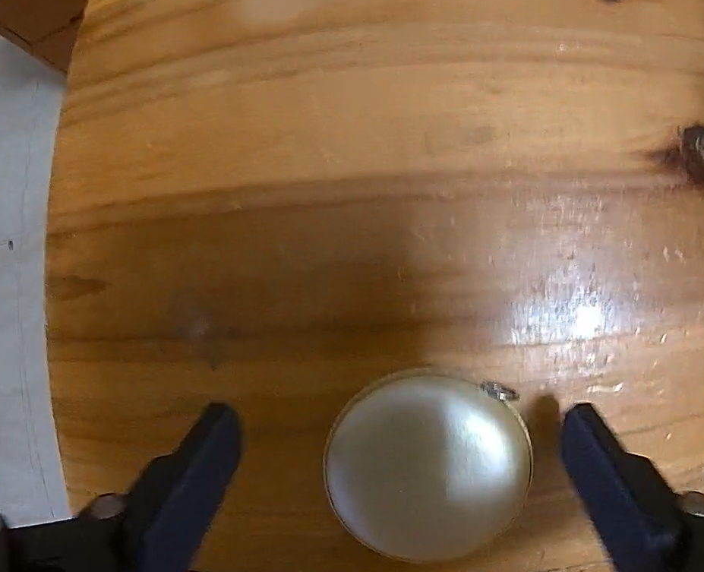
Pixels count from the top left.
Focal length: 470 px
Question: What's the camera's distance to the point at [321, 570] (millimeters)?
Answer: About 125 millimeters.

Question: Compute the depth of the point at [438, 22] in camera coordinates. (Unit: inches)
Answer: About 5.2 inches.

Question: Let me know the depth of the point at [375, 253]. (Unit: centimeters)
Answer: About 13.0 centimeters.

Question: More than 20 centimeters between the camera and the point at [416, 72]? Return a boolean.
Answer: False

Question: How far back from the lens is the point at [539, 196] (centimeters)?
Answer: About 12.4 centimeters.

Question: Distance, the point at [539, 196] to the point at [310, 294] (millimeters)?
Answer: About 71 millimeters.

